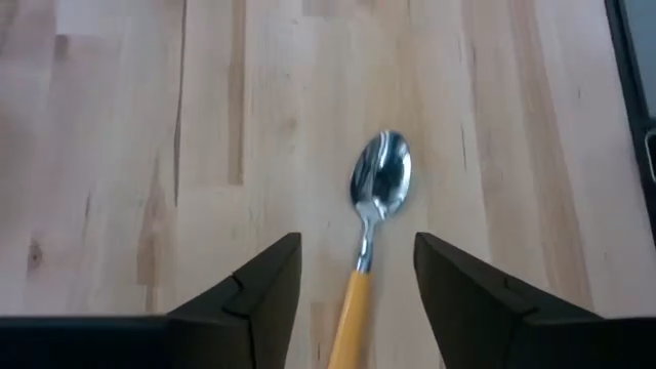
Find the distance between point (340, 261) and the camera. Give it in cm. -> Point (340, 261) sits about 22.8 cm away.
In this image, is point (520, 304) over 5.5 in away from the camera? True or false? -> False.
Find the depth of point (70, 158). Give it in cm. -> Roughly 21.9 cm from the viewpoint.
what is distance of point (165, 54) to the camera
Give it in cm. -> Its depth is about 23.9 cm.
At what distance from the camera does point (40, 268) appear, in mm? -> 205 mm, roughly.
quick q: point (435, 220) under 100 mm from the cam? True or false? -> False.
